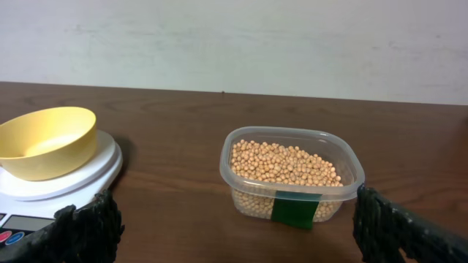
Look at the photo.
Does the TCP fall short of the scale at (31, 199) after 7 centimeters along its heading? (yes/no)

yes

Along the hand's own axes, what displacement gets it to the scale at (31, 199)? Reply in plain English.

Measured from the fingertips in the gripper frame, the scale at (31, 199) lies 23.3 centimeters to the left, 11.6 centimeters down and 14.1 centimeters forward.

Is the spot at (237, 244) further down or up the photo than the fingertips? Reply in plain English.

The spot at (237, 244) is further down in the photo.

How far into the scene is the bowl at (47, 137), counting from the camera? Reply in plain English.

The camera's distance to the bowl at (47, 137) comes out to 33.4 centimeters.

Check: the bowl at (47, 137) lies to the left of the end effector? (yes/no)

yes

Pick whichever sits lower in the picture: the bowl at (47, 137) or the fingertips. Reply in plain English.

The fingertips are lower in the picture.

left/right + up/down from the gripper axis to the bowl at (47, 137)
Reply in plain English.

In the gripper frame, pointing the fingers straight at the bowl at (47, 137) calls for a shift of 26.2 centimeters to the left and 7.7 centimeters down.

